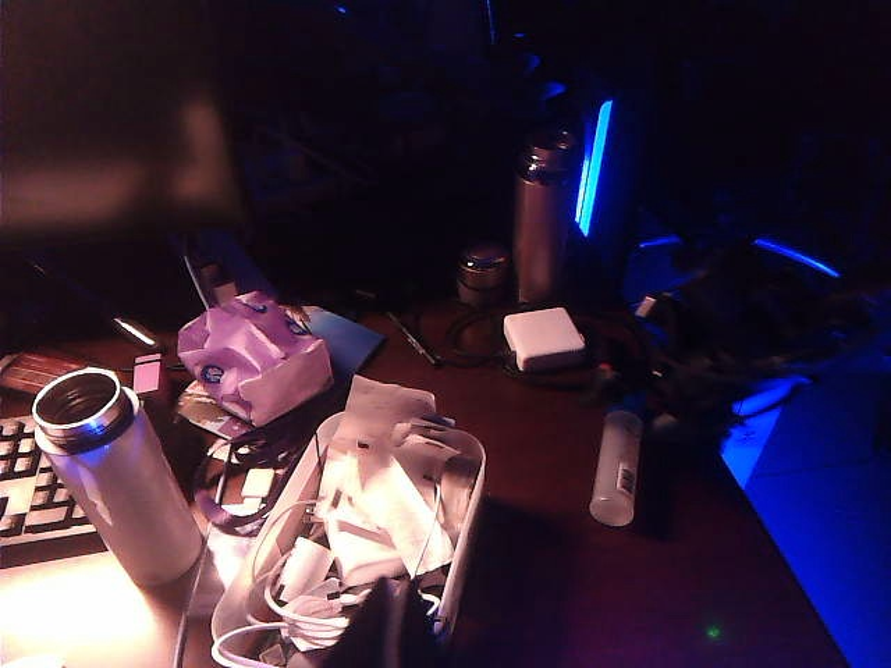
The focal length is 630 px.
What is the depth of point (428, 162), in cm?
108.0
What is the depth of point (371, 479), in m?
0.519
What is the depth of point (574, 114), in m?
0.968
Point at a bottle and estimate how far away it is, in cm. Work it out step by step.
Pixel: (614, 493)
Endpoints: (598, 464), (636, 468)
Size in the image = √((636 − 598)² + (468 − 464)²) = 38 px
Physical size ≈ 3.5 cm
Distance from the camera = focal length × physical size ÷ size in the image = 630 × 3.5 ÷ 38 = 58.0 cm
